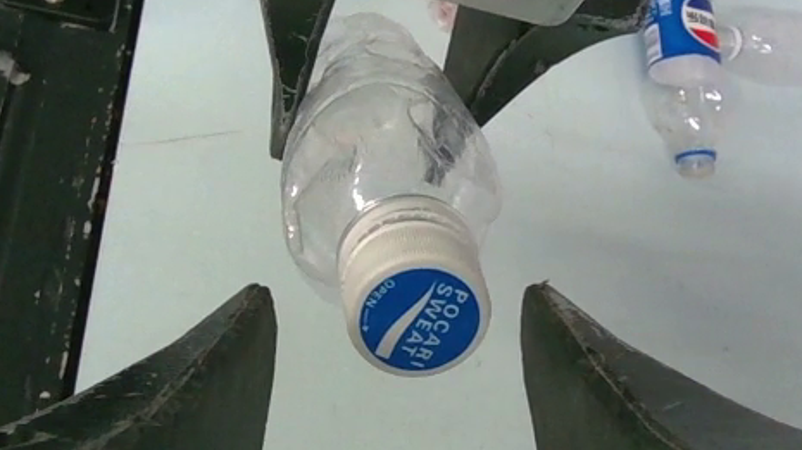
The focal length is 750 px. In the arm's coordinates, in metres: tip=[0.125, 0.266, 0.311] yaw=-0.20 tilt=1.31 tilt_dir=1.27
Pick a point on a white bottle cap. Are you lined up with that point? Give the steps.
White bottle cap: pixel (411, 278)
Going straight down, the gripper lands at: (395, 298)
Offset right in the image ~ -0.001 m
Offset up in the image ~ 0.000 m
Image right, in the arm's axes = (cos(yaw), sin(yaw)) = (cos(-0.20), sin(-0.20)) = (0.980, -0.199)
Image up, in the arm's axes = (-sin(yaw), cos(yaw)) = (0.199, 0.980)
Move = offset right * image right + offset up * image up = -0.001 * (0.980, -0.199) + 0.000 * (0.199, 0.980) = (-0.001, 0.000) m
Target = tip + move = (0.125, 0.266) + (-0.001, 0.000) = (0.124, 0.266) m
Length of the move = sqrt((-0.001)**2 + 0.000**2) = 0.001 m
Lined up (within 0.02 m)? 0.001 < 0.02, so yes
